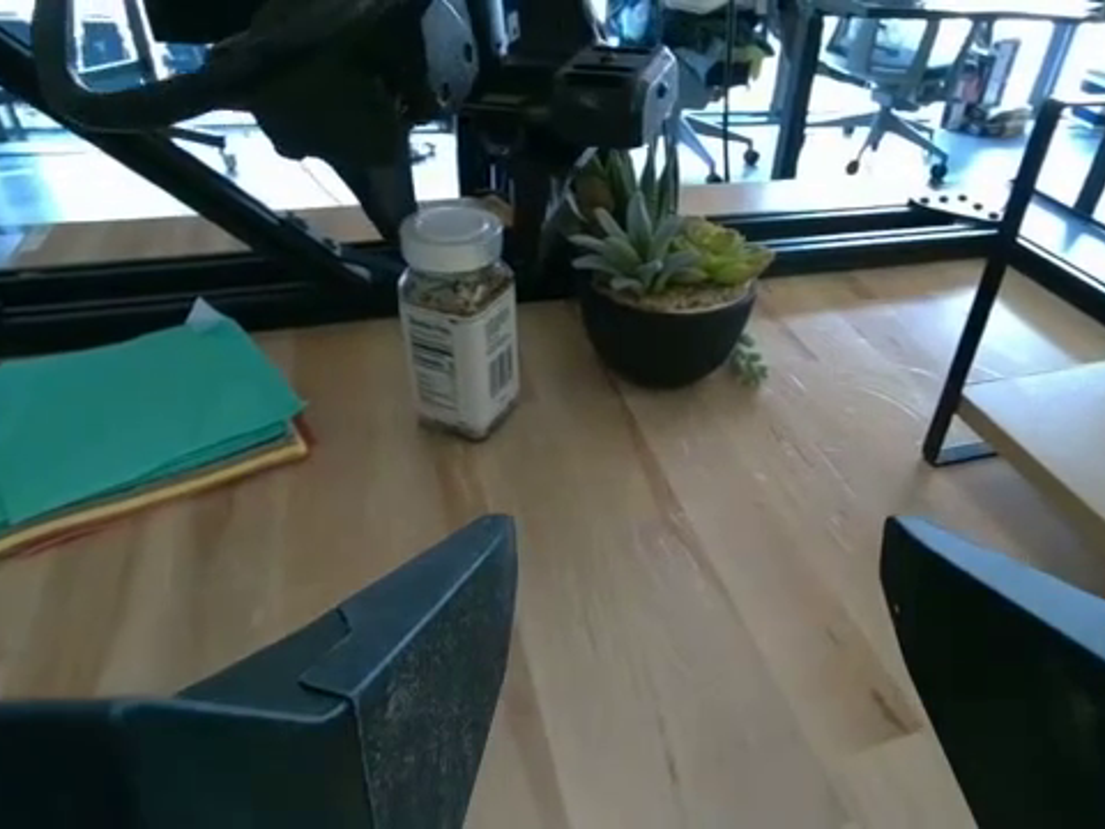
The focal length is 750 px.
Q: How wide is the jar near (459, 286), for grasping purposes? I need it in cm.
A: 5.4 centimeters
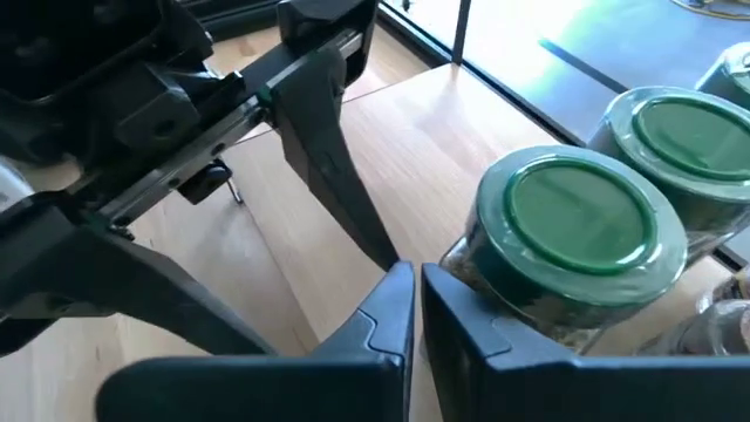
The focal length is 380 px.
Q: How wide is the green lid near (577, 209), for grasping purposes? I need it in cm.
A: 3.0 centimeters
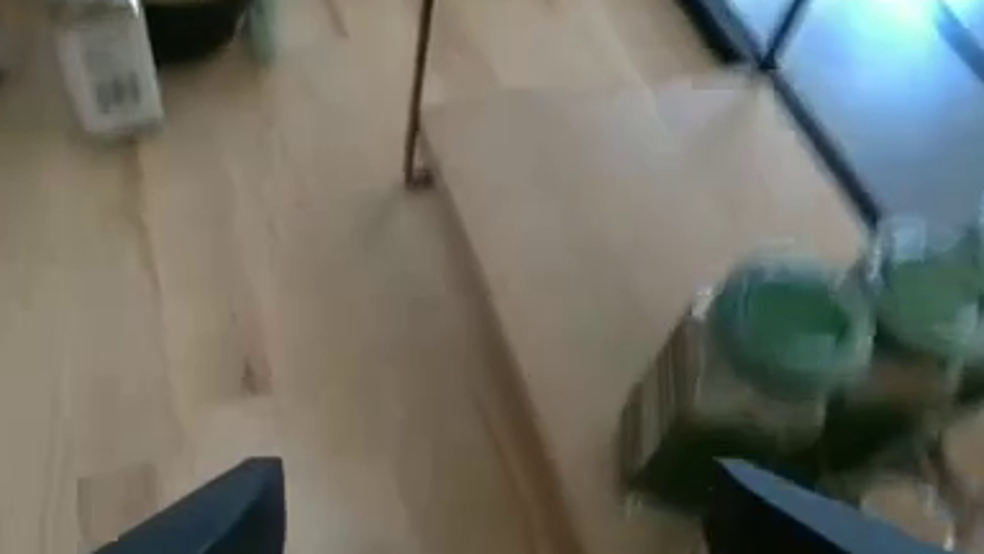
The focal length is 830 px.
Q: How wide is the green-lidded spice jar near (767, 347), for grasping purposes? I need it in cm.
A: 5.4 centimeters
